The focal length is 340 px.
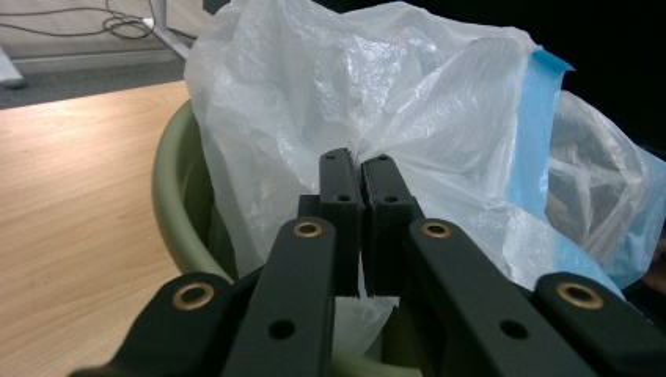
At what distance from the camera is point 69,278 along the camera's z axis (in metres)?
0.284

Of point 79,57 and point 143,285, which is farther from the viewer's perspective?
point 79,57

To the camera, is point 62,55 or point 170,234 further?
point 62,55

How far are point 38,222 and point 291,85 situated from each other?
1.024 ft

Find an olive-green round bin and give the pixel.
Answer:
(176, 204)

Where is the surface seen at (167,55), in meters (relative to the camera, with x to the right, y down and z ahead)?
(-0.853, -0.684, 1.744)

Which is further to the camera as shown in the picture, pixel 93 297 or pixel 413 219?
pixel 93 297

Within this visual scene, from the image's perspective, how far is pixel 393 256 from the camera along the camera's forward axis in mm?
87

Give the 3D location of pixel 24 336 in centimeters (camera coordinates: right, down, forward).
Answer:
(-22.6, 10.8, 24.8)

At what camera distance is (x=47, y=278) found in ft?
0.915

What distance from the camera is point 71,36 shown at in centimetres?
159.9

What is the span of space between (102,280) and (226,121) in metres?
0.244

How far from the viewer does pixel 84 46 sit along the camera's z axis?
5.176 feet

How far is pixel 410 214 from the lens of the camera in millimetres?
85

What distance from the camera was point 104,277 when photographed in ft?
0.966

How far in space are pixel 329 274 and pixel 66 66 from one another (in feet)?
6.093

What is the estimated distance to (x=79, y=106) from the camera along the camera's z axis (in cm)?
43.1

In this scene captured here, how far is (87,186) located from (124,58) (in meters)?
1.584
